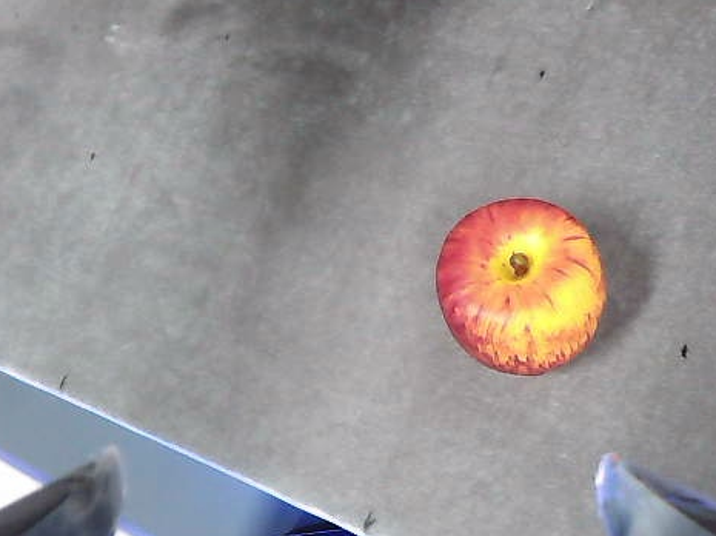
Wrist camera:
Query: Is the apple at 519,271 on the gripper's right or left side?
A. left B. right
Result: B.
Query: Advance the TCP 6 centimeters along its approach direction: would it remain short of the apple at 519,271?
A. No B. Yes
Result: B.
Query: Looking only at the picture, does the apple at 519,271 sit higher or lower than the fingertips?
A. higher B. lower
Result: A.
